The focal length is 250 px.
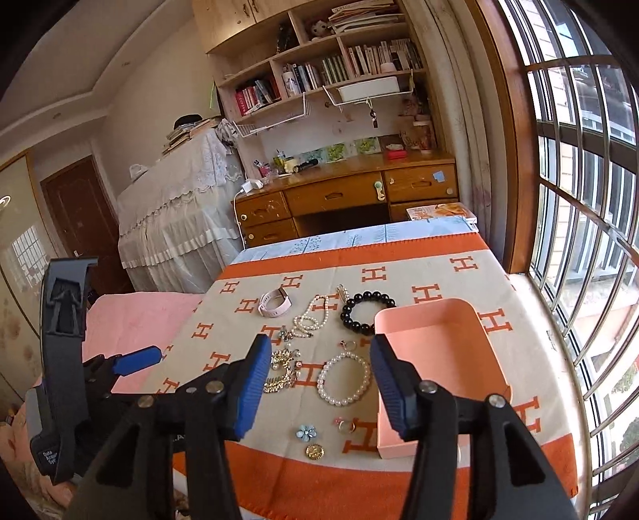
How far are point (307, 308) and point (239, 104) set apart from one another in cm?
155.0

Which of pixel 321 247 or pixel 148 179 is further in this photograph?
pixel 148 179

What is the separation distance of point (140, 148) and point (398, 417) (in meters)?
2.63

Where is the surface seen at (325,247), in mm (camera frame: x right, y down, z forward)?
(12, -70, 611)

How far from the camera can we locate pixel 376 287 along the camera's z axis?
1.381 feet

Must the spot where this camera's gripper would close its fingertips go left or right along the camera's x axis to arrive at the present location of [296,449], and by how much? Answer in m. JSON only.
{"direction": "left", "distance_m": 0.028}

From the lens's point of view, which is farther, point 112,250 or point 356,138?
point 112,250

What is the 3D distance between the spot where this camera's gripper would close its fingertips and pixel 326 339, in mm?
234

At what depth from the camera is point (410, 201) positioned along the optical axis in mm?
1025

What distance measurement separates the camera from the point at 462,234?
1.564 feet

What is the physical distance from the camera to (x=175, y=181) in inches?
54.16

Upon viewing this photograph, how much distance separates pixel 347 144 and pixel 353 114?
0.700ft

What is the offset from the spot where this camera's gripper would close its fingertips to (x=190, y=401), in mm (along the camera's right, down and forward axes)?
(-45, 6, -64)

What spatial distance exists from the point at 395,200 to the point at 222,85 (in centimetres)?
128.0

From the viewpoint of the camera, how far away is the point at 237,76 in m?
1.05

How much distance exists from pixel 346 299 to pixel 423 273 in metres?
0.15

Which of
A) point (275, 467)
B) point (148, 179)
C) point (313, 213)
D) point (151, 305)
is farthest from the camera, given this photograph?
point (148, 179)

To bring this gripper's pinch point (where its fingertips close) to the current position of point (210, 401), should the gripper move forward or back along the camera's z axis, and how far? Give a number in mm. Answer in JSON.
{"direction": "back", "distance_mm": 62}

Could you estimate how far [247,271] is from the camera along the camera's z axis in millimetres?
619

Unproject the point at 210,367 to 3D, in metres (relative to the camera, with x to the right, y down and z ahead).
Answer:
(-0.186, 0.156, 0.364)

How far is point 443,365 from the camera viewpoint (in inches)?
10.01

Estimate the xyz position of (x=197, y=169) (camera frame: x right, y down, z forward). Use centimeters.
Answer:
(-77.4, -67.0, 129.4)

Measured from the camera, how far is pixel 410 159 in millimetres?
971

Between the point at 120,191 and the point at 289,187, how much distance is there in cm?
245.1

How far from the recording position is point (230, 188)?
1391 mm

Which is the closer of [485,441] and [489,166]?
[485,441]

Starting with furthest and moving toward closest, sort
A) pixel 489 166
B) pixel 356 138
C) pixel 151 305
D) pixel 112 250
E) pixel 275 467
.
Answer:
pixel 112 250 → pixel 356 138 → pixel 151 305 → pixel 489 166 → pixel 275 467
